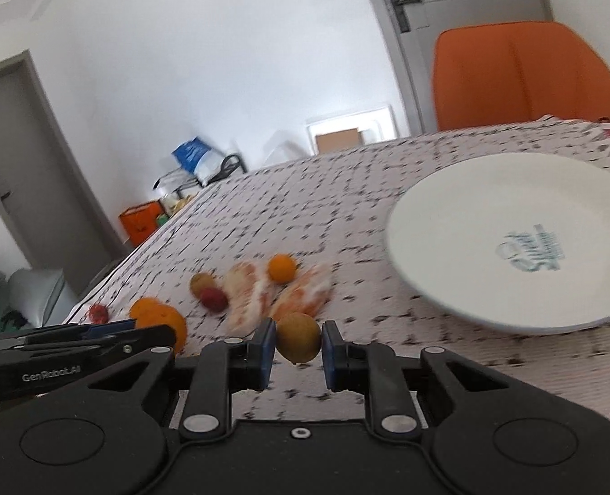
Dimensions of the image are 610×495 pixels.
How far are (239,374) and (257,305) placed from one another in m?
0.165

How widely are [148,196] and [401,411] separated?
2.728 meters

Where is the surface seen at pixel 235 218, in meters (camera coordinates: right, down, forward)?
(-0.092, -0.038, 0.442)

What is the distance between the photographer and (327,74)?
5.189 feet

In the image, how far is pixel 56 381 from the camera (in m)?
0.125

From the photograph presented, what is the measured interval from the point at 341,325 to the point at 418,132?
161.5 cm

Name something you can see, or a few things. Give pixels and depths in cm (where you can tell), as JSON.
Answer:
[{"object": "tablecloth", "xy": [337, 201], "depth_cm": 37.4}, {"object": "small brownish-yellow fruit", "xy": [298, 337], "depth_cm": 12.4}, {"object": "white plate", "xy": [513, 318]}]

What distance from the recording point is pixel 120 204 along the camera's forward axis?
254.0 centimetres

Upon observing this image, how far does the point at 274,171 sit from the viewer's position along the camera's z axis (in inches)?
22.05

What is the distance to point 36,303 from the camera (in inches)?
49.20

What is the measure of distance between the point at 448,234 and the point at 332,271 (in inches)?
3.89

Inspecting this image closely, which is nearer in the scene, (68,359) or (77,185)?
(68,359)

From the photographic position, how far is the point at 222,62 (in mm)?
1682

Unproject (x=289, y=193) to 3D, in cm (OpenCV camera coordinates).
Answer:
(-2.1, -7.2, 45.0)

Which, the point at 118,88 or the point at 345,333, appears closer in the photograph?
the point at 345,333

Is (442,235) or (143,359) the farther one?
(442,235)

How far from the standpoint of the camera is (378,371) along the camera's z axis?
81mm

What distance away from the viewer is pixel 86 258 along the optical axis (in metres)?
2.382
